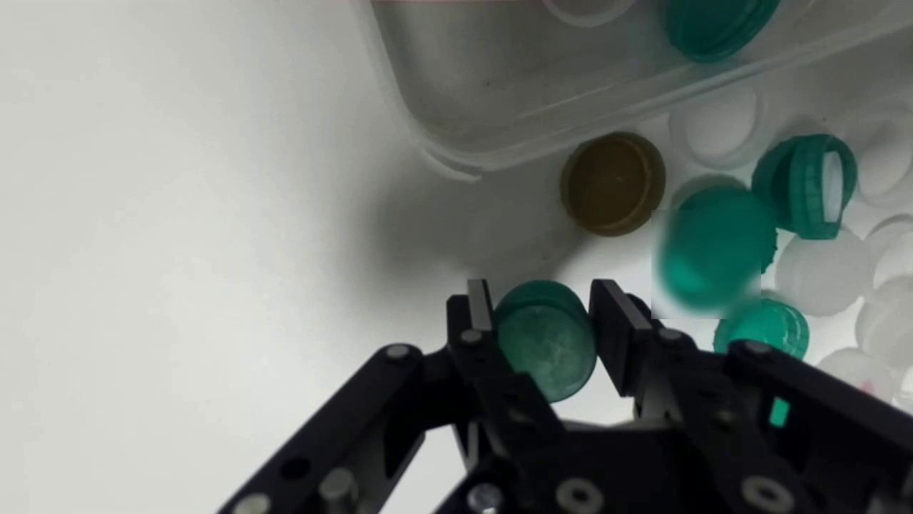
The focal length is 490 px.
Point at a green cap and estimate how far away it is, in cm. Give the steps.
Pixel: (716, 25)
Endpoints: (665, 31), (759, 31)
Size in pixels = 759 − 665 = 94 px
True size ≈ 3.3 cm
Distance = focal length × true size ÷ size in pixels = 490 × 3.3 ÷ 94 = 17.2 cm
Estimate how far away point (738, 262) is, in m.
0.189
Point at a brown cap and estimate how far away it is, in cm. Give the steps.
Pixel: (613, 184)
Endpoints: (562, 202), (665, 167)
Size in pixels = √((665 − 562)² + (202 − 167)²) = 109 px
True size ≈ 4.3 cm
Distance = focal length × true size ÷ size in pixels = 490 × 4.3 ÷ 109 = 19.3 cm
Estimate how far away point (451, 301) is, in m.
0.154
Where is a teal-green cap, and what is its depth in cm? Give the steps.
Pixel: (548, 350)
Endpoints: (517, 286), (579, 390)
Size in pixels = √((579 − 517)² + (390 − 286)²) = 121 px
True size ≈ 3.8 cm
Distance = focal length × true size ÷ size in pixels = 490 × 3.8 ÷ 121 = 15.4 cm
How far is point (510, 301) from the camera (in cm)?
16.0
